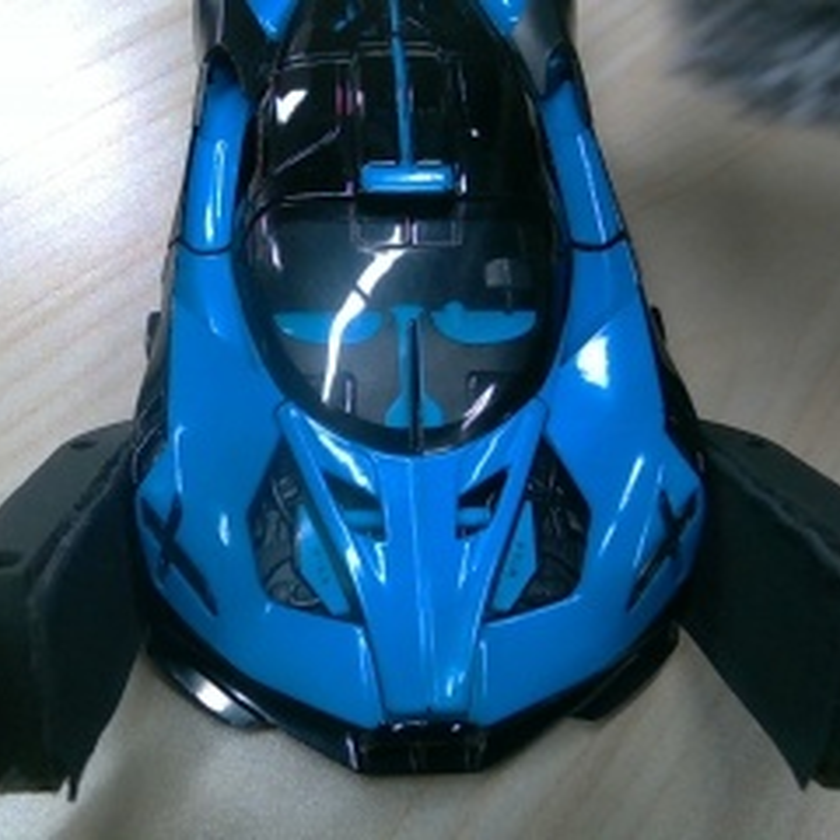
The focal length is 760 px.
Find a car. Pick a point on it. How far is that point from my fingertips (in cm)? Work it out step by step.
Where the fingertips would meet: at (401, 470), depth ≈ 11.4 cm
Car: at (414, 442), depth ≈ 7.9 cm
Forward = object depth − fingertip depth = 7.9 − 11.4 = -3.5 cm
Right of the fingertips ≈ -0.1 cm
Down from the fingertips ≈ -0.5 cm
Distance = √(forward² + right² + down²) = √((-3.5)² + (-0.1)² + (-0.5)²) = 3.5 cm
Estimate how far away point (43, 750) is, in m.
0.064
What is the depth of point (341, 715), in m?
0.073
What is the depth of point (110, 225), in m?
0.138
